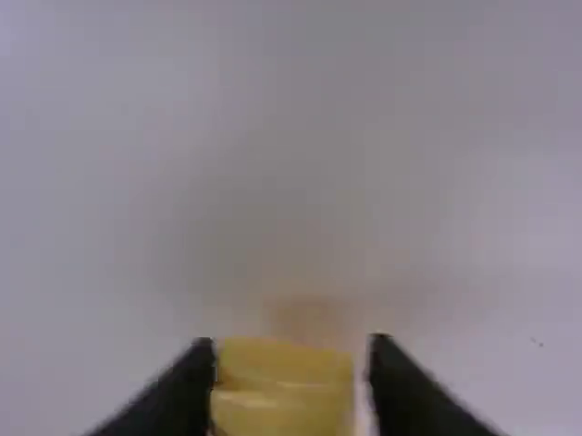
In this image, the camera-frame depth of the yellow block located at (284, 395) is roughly 9.3cm.
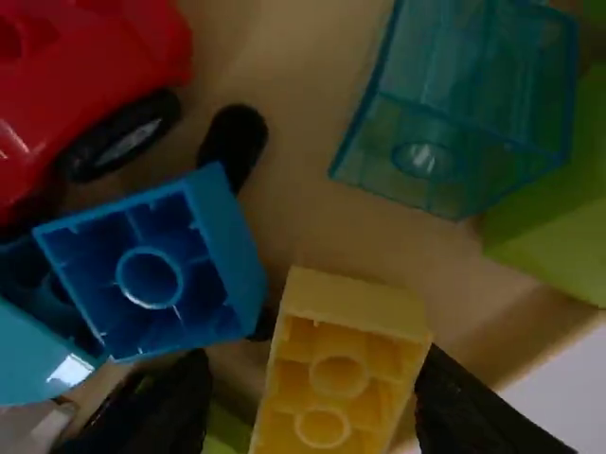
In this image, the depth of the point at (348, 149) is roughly 7.3cm.
